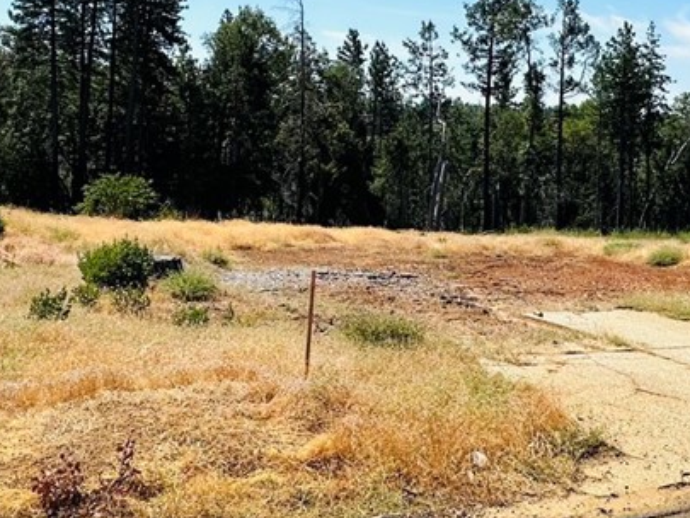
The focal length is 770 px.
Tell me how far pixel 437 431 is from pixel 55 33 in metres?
49.3

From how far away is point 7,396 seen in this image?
216 inches

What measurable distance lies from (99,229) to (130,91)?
86.7 ft

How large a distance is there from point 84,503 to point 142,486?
0.32m

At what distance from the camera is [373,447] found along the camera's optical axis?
476 cm

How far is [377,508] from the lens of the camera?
4.16 meters

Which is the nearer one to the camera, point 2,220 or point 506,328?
point 506,328

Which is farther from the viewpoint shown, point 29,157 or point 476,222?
point 476,222

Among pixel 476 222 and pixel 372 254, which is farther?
pixel 476 222

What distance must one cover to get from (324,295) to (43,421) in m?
9.70

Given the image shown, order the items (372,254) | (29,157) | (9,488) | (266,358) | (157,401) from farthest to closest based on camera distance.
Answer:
(29,157) → (372,254) → (266,358) → (157,401) → (9,488)

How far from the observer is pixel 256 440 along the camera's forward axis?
4.87 m

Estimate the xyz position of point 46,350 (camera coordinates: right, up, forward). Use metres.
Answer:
(-2.62, -0.79, 6.91)

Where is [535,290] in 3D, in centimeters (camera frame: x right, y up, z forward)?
(445, -71, 1798)

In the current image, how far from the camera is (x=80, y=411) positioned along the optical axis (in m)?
5.25

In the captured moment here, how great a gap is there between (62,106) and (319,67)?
2019 centimetres

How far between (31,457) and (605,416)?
173 inches

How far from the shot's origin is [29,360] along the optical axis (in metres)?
6.50

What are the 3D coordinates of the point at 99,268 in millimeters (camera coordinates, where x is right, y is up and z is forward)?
(-3799, -127, 12085)

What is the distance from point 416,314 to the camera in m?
12.8

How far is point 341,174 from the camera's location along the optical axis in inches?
2336

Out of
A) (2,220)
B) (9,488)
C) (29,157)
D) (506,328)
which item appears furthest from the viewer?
(29,157)

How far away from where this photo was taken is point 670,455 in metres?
5.49
